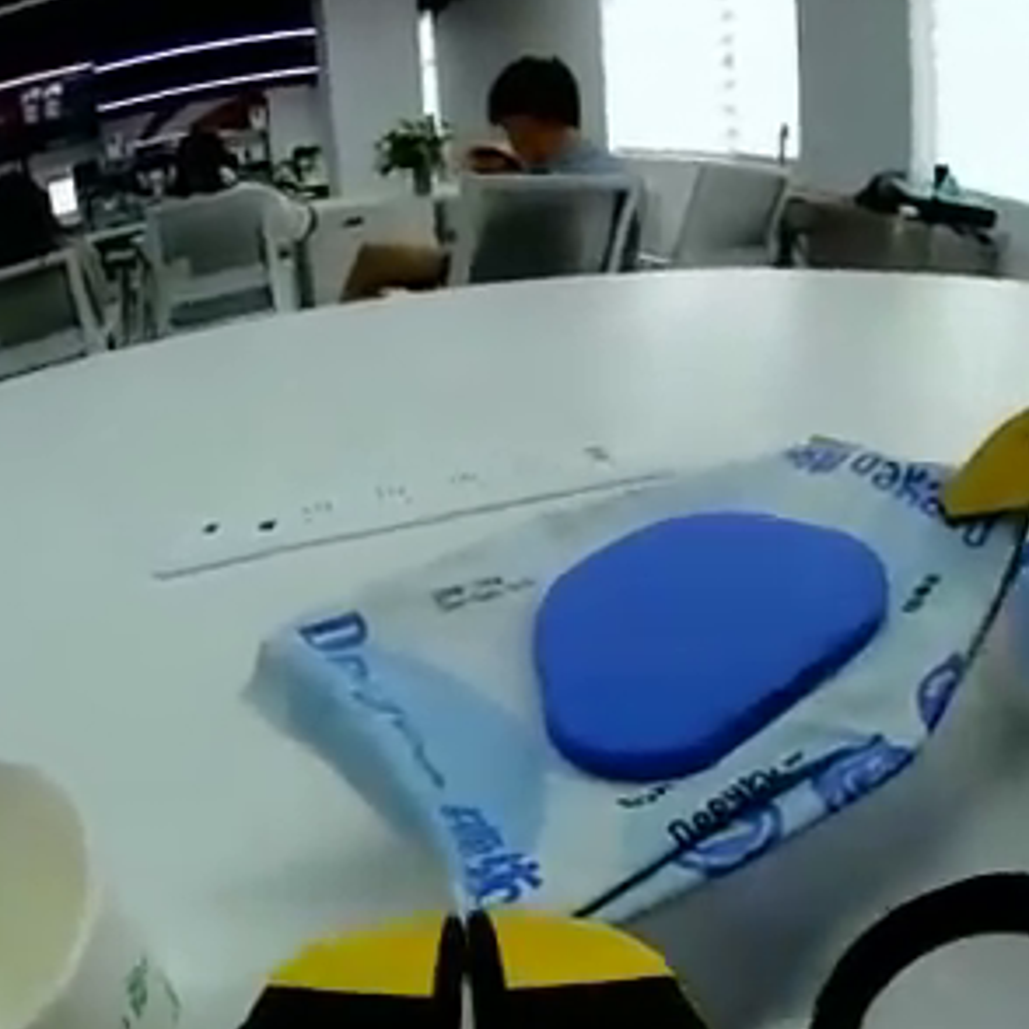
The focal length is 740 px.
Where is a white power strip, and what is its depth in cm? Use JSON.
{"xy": [393, 502], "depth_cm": 40.9}
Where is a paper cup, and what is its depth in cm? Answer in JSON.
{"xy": [57, 974], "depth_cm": 9.6}
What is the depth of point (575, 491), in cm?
41.4
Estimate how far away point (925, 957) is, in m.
0.160
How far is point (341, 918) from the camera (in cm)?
19.1
